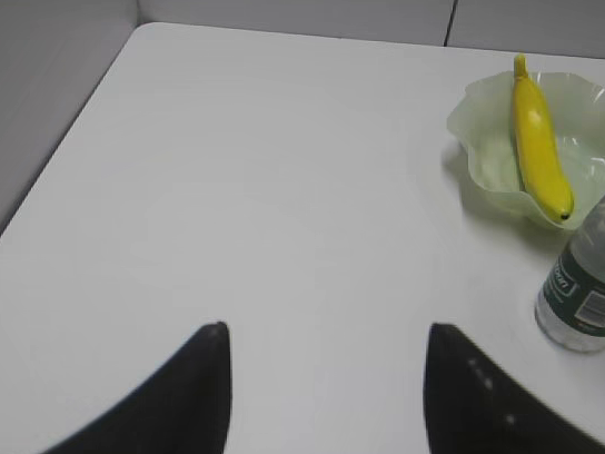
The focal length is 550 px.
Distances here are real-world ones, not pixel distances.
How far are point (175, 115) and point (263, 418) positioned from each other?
1.121 ft

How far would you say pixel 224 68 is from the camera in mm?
638

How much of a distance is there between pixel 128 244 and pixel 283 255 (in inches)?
5.00

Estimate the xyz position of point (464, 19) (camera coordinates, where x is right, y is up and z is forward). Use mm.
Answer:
(198, 253, 663)

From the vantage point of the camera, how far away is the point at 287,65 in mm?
645

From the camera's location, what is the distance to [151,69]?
2.066 feet

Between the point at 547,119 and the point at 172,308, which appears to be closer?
the point at 172,308

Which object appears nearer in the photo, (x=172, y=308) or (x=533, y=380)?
(x=533, y=380)

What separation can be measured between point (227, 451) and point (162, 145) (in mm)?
308

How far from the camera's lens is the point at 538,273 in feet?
1.454

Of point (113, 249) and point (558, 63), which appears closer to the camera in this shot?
point (113, 249)

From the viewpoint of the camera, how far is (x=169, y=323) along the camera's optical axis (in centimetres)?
40.3

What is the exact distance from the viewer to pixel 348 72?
0.638 meters

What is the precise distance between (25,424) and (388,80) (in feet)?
1.601

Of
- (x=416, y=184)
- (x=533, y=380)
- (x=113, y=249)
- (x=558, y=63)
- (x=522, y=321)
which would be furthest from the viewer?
(x=558, y=63)

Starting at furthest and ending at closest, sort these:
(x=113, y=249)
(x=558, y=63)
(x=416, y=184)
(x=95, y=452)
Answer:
(x=558, y=63) → (x=416, y=184) → (x=113, y=249) → (x=95, y=452)

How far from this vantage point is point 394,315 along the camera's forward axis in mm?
413

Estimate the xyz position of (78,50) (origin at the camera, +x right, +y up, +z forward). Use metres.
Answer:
(-0.226, 0.178, 0.558)

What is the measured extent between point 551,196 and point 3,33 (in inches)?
17.90

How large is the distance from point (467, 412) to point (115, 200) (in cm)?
44.3

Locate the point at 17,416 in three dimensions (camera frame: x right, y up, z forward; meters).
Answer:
(-0.179, -0.119, 0.354)

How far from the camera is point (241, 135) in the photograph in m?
0.555

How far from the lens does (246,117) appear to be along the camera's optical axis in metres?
0.575
